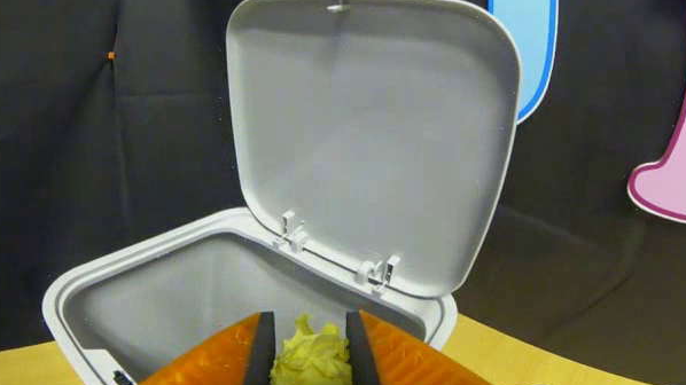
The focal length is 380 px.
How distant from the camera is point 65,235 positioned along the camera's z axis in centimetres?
56.6

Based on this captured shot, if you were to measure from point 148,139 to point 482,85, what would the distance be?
67.0 cm

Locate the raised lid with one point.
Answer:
(375, 130)

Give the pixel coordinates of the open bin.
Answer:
(76, 307)

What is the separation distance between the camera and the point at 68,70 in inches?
18.38

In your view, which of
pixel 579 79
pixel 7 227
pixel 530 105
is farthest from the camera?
pixel 7 227

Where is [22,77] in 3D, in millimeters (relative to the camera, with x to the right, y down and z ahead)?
(-531, -208, 401)

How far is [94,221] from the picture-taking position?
0.599m

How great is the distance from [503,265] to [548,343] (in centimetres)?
20.0

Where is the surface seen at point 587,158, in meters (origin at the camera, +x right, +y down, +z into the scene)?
(0.314, -0.040, 0.386)

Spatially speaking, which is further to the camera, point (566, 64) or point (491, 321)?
point (491, 321)

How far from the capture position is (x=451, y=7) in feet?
0.570

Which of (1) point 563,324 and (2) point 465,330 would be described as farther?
(2) point 465,330

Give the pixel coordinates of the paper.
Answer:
(311, 367)

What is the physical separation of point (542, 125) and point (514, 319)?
1.255ft

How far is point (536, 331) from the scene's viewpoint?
53.0 cm

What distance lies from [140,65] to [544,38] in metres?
0.690

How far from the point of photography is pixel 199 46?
685mm

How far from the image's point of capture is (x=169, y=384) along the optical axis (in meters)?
0.084

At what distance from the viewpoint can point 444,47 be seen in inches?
7.53
